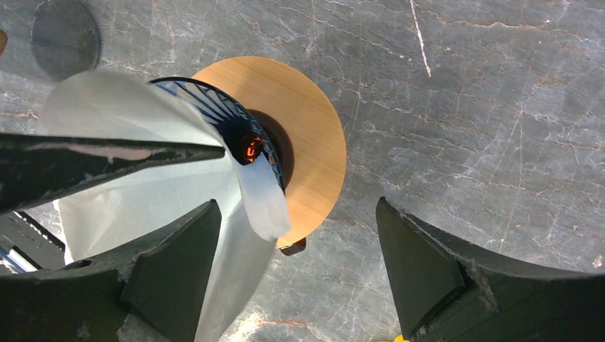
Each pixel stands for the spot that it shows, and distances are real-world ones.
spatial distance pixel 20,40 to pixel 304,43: 30.3 cm
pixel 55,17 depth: 30.6 cm
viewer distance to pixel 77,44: 30.5 cm
